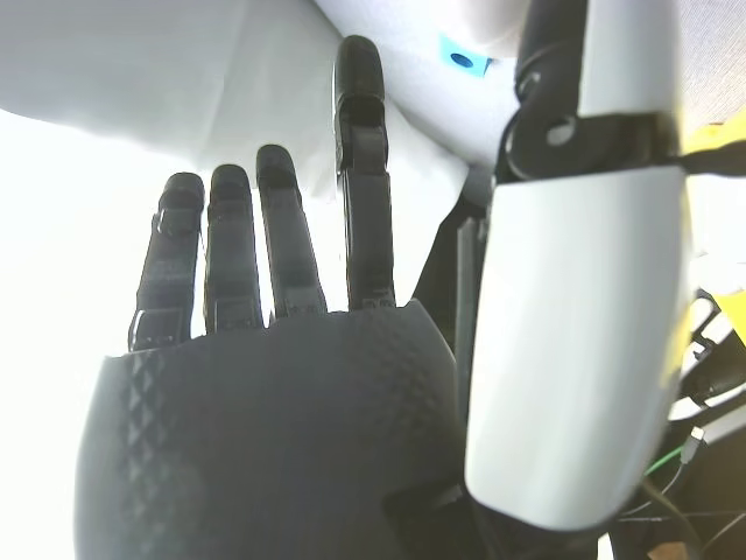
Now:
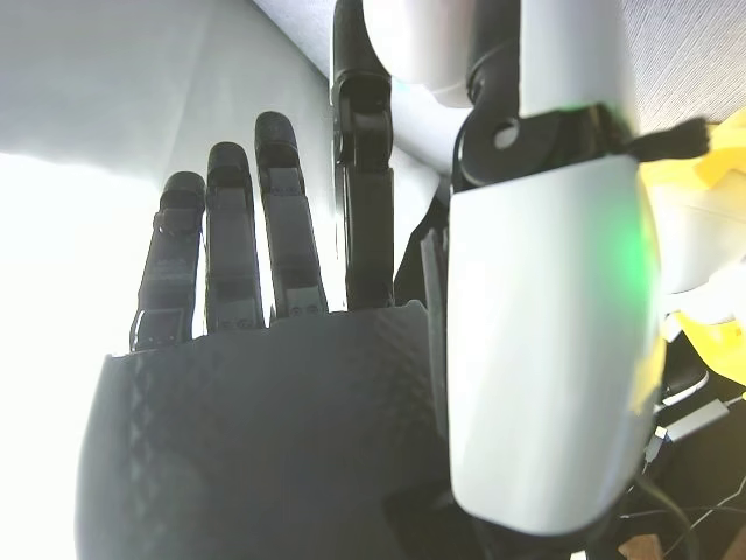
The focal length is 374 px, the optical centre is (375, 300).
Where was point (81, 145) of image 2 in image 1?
[123, 124]
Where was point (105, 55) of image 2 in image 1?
[150, 35]
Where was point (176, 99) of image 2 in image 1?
[216, 82]
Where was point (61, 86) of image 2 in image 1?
[107, 65]
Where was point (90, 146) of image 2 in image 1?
[132, 125]
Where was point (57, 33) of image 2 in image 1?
[105, 12]
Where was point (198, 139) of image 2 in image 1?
[236, 123]
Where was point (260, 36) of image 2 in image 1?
[297, 23]
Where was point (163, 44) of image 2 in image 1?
[205, 27]
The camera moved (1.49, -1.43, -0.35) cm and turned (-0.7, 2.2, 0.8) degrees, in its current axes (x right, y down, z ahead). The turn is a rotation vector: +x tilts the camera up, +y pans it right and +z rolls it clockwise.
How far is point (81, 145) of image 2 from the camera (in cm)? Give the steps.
Match in image 1: (123, 124)
Lens distortion: too large to triangulate
Depth by eye ≈ 21.4 cm
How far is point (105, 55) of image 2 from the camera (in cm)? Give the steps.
Match in image 1: (150, 35)
Lens distortion: too large to triangulate
Depth by eye ≈ 20.9 cm
